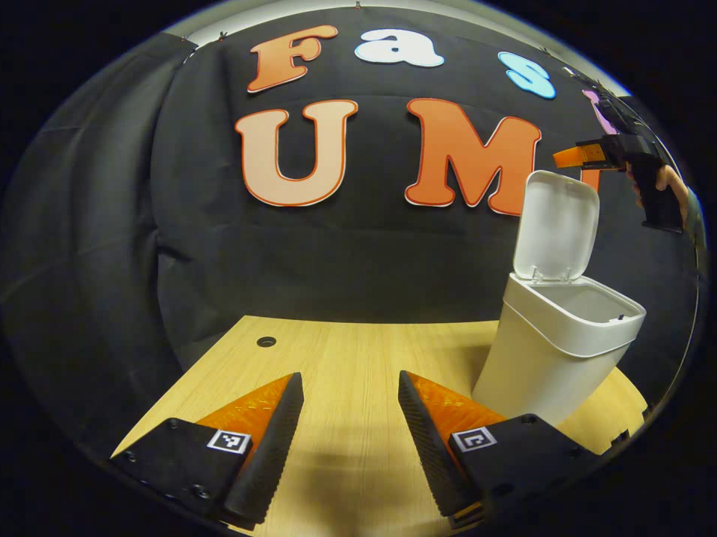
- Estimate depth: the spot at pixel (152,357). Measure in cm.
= 41.4
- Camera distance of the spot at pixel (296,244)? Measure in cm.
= 55.7
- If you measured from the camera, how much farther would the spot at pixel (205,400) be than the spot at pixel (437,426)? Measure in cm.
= 26.8
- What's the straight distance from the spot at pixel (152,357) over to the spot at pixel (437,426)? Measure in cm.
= 69.7
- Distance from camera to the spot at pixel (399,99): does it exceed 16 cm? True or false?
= true
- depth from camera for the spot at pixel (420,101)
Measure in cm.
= 39.6
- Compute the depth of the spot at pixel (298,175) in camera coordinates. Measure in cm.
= 48.4
